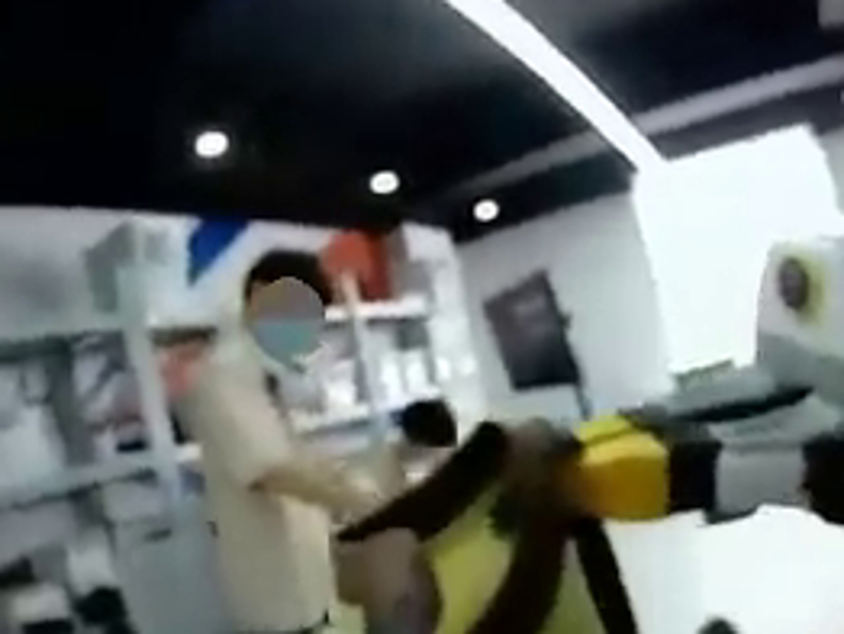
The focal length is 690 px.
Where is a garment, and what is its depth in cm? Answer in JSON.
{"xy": [272, 535], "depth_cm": 159.1}
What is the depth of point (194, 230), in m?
3.957
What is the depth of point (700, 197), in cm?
468.7
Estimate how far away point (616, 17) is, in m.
3.324
